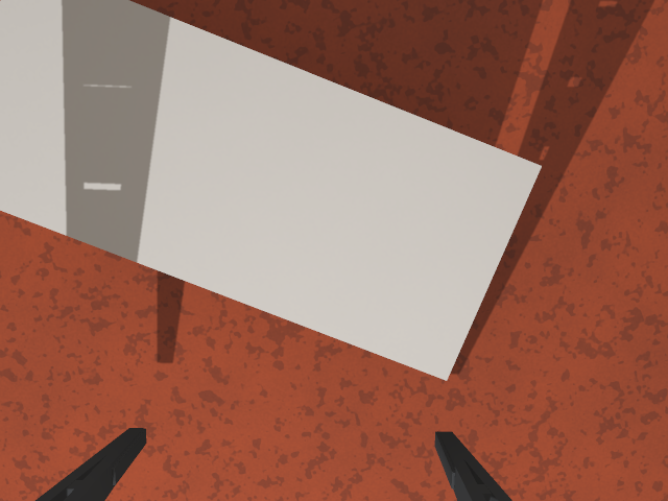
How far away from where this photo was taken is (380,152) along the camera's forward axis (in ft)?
0.272

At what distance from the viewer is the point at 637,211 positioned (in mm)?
115

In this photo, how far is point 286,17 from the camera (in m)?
0.110

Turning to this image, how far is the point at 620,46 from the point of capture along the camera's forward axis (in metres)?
0.110

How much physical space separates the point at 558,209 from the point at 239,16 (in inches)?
3.78

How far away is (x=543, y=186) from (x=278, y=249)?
74 mm

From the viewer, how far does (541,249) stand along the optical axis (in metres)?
0.117

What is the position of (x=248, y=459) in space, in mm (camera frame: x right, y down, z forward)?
(-24, 60, 125)

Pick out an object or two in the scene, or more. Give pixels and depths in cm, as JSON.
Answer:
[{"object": "block", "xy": [252, 176], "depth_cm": 8.4}]

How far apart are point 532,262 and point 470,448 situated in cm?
5.5

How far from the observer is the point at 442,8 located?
110 millimetres

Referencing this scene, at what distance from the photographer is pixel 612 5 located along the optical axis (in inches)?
4.29

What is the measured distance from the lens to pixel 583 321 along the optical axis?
0.390 ft

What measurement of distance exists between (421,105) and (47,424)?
136 millimetres

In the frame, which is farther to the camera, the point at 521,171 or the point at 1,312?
the point at 1,312

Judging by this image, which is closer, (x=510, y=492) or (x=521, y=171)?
(x=521, y=171)

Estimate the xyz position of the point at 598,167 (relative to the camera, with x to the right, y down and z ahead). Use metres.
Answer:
(0.069, -0.022, 0.114)
